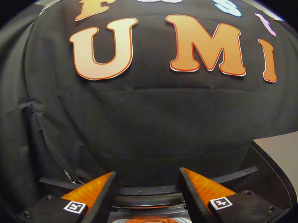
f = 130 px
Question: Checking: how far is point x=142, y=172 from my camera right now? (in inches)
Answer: 25.1

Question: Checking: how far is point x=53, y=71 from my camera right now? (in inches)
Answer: 18.4

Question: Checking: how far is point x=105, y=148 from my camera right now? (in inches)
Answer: 23.4

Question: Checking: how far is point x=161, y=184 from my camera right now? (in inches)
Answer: 26.4

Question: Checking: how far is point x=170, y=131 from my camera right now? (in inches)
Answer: 21.3

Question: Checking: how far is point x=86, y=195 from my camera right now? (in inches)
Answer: 2.9

